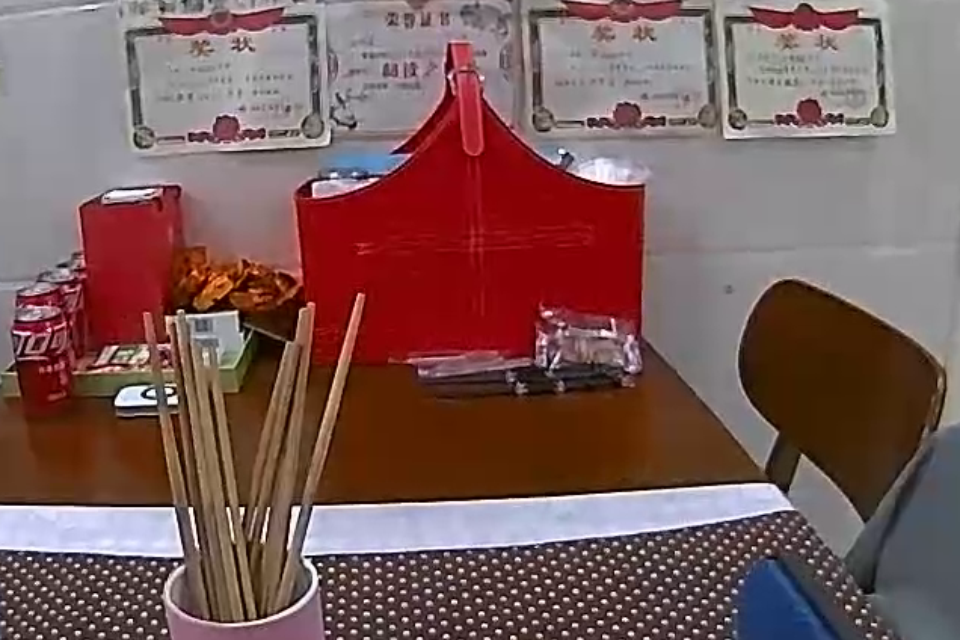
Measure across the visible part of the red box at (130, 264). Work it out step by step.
Real size ≈ 11.6 cm
Opposite edges: (86, 268), (176, 260)
Size in pixels = √((176 - 86)² + (268 - 260)²) = 90 px
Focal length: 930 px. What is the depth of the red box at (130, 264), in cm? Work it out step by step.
Distance = focal length · real size / size in pixels = 930 · 11.6 / 90 = 119.9 cm
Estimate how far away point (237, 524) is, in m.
0.487
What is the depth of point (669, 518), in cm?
69.1
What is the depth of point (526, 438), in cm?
87.6
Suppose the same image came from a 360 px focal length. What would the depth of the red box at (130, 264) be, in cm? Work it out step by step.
Distance = focal length · real size / size in pixels = 360 · 11.6 / 90 = 46.4 cm
